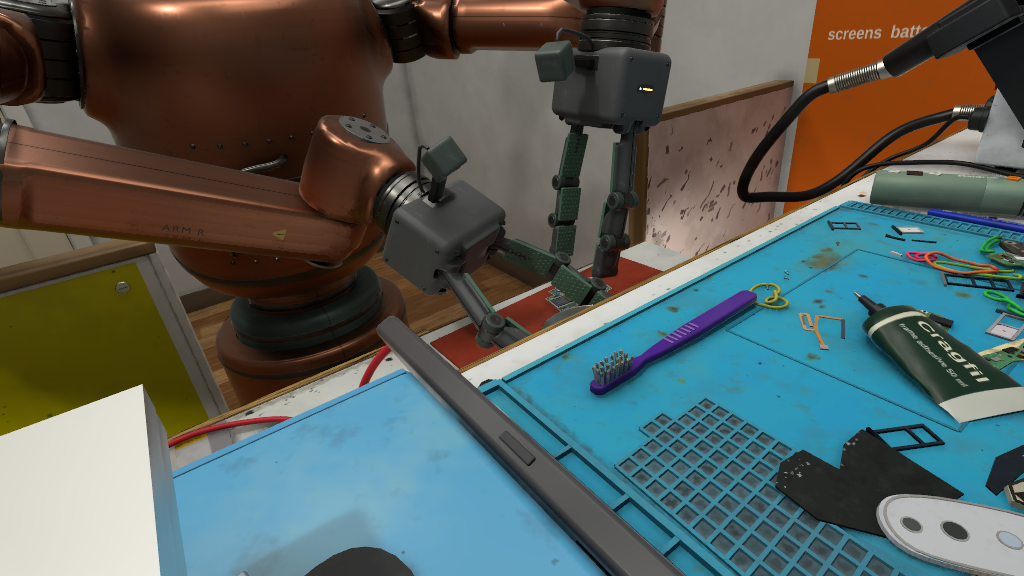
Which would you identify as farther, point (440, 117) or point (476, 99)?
point (440, 117)

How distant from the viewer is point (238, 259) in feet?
2.61

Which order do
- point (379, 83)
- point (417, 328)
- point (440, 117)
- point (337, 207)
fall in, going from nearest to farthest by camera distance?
point (337, 207), point (379, 83), point (417, 328), point (440, 117)

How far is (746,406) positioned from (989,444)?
0.322 feet

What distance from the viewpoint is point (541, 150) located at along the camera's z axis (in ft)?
5.78

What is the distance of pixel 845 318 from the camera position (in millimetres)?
323

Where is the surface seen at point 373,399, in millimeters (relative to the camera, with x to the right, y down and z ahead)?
(-46, 37, 170)

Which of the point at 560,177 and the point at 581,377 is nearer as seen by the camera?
the point at 581,377

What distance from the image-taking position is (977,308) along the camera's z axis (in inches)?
12.56

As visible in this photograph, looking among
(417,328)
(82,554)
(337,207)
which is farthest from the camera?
(417,328)

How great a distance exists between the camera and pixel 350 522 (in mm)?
127

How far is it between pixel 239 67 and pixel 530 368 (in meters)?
0.58

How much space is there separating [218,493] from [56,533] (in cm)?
7.8

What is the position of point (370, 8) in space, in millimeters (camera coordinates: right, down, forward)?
(-213, -421, 773)

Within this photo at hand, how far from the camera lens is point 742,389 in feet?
0.90

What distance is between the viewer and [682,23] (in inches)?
46.44

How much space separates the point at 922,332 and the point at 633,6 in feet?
1.03

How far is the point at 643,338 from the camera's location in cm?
32.3

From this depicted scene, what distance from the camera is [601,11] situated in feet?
1.40

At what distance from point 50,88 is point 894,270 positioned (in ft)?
2.90

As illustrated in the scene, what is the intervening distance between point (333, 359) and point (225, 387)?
965mm

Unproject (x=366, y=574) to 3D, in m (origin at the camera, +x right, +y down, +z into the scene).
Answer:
(-0.032, 0.062, 0.112)

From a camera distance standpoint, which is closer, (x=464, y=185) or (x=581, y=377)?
(x=581, y=377)
